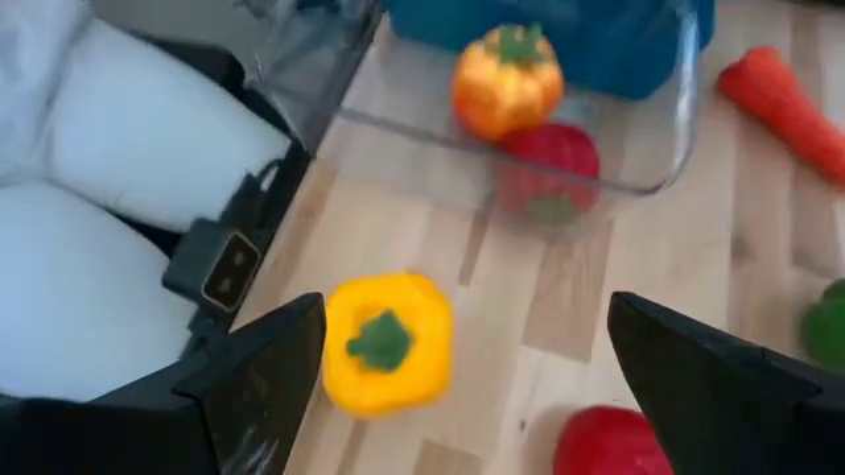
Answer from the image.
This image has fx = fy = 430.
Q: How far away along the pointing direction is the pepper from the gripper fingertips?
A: Measured along the approach axis, the fingertips are short of the pepper by 85 mm.
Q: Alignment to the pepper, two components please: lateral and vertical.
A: Before approaching the pepper, the arm must first move 31 mm left and 64 mm down.
